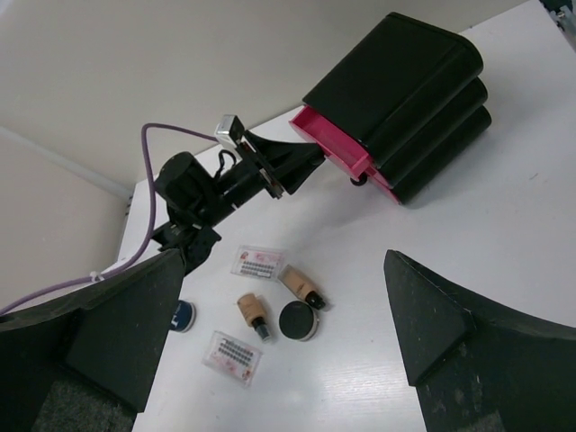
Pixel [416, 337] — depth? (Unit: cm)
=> 11.0
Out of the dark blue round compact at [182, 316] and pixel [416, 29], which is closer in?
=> pixel [416, 29]
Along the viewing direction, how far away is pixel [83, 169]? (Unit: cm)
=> 102.5
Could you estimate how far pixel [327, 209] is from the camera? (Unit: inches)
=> 26.6
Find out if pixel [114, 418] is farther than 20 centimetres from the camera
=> no
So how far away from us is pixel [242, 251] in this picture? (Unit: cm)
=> 74.0
